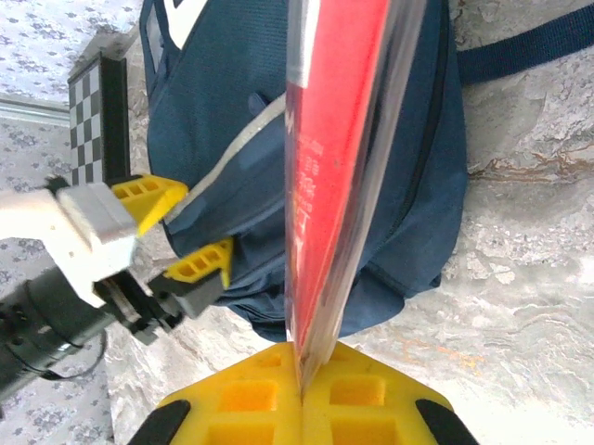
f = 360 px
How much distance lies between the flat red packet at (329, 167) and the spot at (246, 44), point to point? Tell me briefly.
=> 0.202 m or so.
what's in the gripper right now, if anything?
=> It's holding a flat red item in a clear plastic sleeve between its yellow fingers.
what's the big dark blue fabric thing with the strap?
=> It looks like a dark blue fabric bag, probably a backpack.
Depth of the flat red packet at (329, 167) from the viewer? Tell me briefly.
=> Roughly 0.058 m.
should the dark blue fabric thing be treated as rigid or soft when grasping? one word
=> Soft
